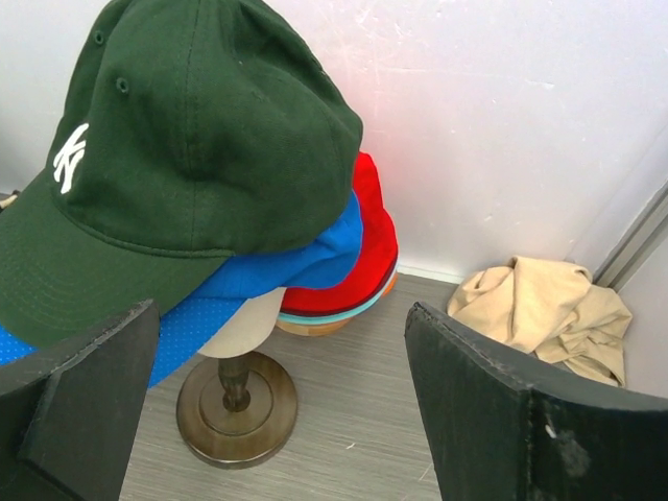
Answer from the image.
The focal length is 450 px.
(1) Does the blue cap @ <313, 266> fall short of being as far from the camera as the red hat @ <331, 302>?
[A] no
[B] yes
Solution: B
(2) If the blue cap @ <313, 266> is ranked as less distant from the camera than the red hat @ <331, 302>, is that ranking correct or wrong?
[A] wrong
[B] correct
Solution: B
